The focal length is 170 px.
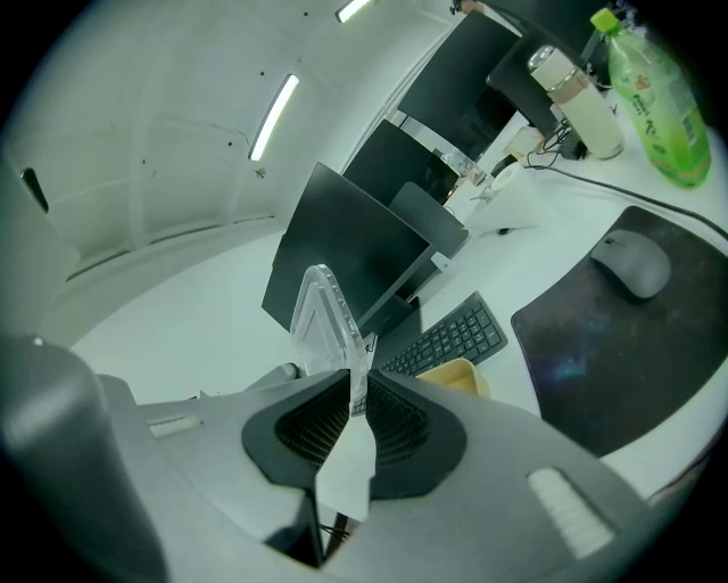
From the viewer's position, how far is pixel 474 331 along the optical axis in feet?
0.788

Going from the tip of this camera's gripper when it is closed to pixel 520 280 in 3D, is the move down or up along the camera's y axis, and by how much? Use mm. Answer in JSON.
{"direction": "up", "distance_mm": 65}

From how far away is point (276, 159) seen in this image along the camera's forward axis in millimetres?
2303

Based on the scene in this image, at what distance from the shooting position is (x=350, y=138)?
2180mm

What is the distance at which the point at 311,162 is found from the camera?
248.4 cm

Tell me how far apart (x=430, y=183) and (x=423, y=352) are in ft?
1.847

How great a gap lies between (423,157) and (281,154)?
2.965 metres

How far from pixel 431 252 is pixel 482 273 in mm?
123

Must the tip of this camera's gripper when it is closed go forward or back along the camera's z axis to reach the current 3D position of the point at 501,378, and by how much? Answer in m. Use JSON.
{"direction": "forward", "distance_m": 0.063}

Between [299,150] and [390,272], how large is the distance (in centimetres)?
326.7

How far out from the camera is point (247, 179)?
214.6cm

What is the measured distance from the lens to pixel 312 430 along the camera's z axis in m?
0.066

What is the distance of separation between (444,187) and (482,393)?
2.128 ft

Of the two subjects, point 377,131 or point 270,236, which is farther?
point 270,236

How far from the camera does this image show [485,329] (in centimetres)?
22.4

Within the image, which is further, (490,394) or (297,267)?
(297,267)

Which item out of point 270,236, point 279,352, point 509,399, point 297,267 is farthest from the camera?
point 270,236

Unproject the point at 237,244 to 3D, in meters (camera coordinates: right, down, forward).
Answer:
(-1.885, -0.657, 2.190)

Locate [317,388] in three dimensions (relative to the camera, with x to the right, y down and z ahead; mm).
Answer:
(-23, 51, 78)

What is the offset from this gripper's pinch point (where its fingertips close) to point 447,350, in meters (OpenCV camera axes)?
(0.152, 0.054, 0.163)

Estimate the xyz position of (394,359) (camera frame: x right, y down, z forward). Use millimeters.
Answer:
(74, 173, 398)

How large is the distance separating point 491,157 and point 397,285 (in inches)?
30.54

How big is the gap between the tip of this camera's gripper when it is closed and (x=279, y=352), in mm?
1688

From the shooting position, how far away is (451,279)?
42.3 centimetres

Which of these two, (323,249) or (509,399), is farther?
(323,249)

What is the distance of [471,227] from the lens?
0.392 meters

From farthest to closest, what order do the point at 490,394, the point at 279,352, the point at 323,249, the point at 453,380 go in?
the point at 279,352, the point at 323,249, the point at 453,380, the point at 490,394
